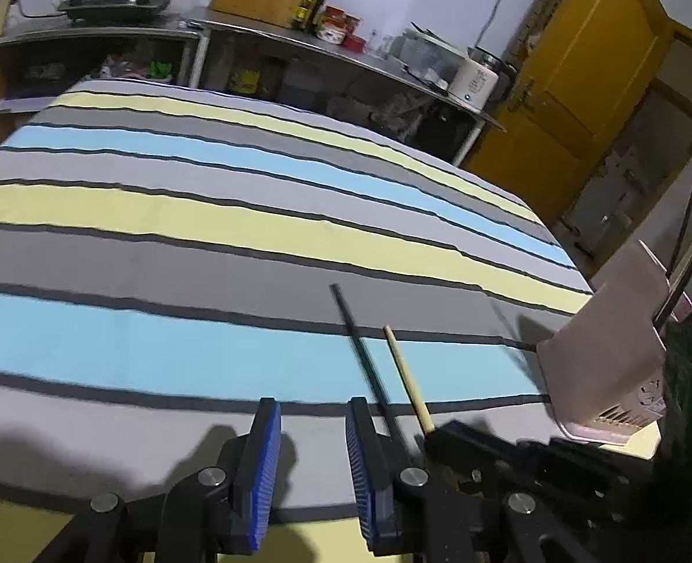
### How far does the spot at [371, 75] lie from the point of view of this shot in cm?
~129.8 centimetres

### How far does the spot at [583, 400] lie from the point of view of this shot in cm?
~22.6 centimetres

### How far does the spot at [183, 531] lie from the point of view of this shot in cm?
~5.3 centimetres

